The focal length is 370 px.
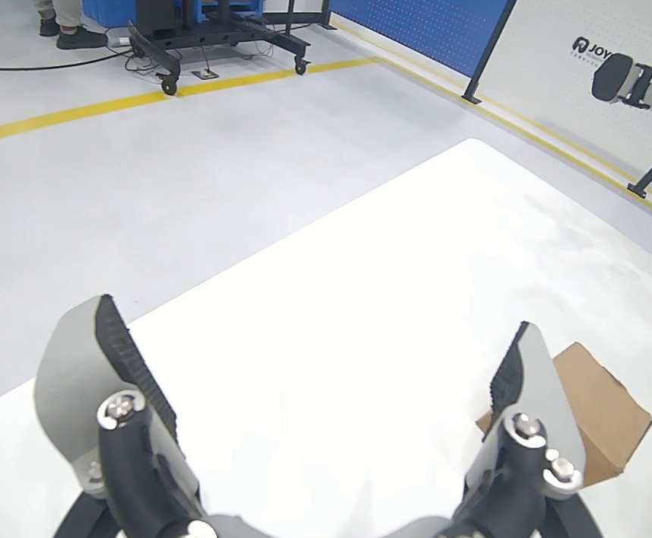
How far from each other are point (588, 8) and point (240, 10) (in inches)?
92.40

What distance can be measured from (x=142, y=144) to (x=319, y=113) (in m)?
1.035

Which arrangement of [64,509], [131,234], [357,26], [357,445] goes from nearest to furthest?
[64,509] < [357,445] < [131,234] < [357,26]

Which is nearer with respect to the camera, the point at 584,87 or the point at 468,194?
the point at 468,194

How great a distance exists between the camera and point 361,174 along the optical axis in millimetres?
1820

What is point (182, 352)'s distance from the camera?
0.934 feet

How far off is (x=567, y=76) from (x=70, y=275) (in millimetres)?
3160

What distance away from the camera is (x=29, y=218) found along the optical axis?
3.770 ft

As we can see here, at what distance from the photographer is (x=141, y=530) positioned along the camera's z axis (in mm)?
58

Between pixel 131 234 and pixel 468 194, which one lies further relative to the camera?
pixel 131 234

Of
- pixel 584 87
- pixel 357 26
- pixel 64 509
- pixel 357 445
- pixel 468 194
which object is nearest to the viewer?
pixel 64 509

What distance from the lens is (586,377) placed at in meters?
0.272

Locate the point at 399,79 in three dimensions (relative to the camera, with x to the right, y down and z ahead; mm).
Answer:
(582, -1489, 2993)

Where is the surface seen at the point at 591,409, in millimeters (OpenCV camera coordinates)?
(198, 104, 252)

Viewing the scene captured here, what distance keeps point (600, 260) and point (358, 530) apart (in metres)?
0.587

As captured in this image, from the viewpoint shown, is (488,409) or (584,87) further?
(584,87)

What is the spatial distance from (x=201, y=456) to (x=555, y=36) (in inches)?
129.23

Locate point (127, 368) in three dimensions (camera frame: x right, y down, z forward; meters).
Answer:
(-0.048, 0.024, 0.086)

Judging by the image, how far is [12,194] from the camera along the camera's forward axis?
1.202 meters

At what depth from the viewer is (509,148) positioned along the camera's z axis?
258.3cm

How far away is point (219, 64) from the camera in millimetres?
2345

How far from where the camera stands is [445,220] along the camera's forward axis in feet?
1.738

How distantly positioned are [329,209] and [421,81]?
215.0cm
